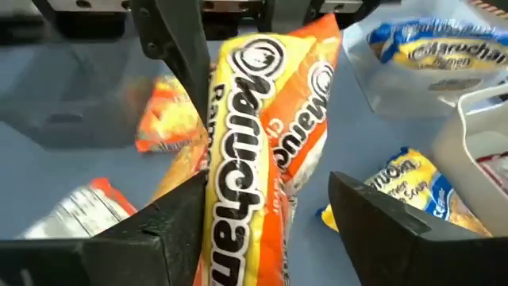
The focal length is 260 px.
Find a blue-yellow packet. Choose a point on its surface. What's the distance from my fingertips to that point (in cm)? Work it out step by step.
Where the fingertips would meet: at (278, 186), depth ≈ 10.9 cm
Blue-yellow packet: at (425, 43), depth ≈ 24.2 cm
Ahead = object depth − fingertip depth = 24.2 − 10.9 = 13.3 cm
Right of the fingertips ≈ 15.2 cm
Down from the fingertips ≈ -11.1 cm
Total distance = √(ahead² + right² + down²) = √(13.3² + 15.2² + (-11.1)²) = 23.0 cm
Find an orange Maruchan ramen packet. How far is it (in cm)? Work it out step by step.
Location: (274, 66)
Edges: (210, 141), (305, 156)
Apparent span = √((305 − 210)² + (156 − 141)²) = 96 px
True span ≈ 3.4 cm
Depth = focal length × true span ÷ apparent span = 260 × 3.4 ÷ 96 = 9.2 cm
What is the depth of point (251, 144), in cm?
8.4
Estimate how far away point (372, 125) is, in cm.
29.3
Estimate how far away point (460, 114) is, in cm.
21.3
